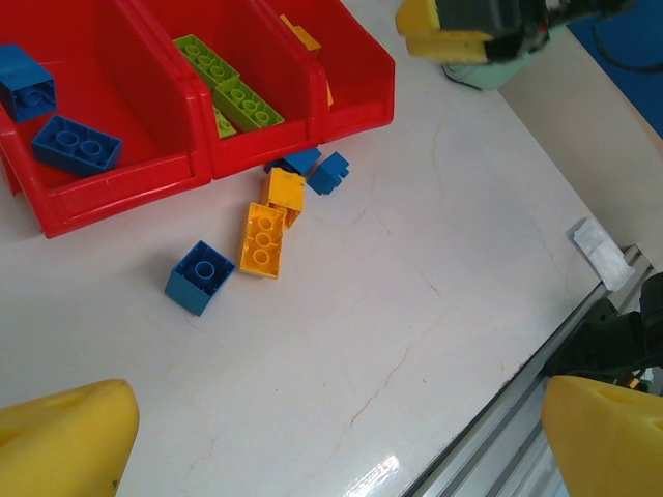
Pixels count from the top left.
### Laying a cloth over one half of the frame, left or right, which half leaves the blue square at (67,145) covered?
left

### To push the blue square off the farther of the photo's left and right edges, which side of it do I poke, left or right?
left

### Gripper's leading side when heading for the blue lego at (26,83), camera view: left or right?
left

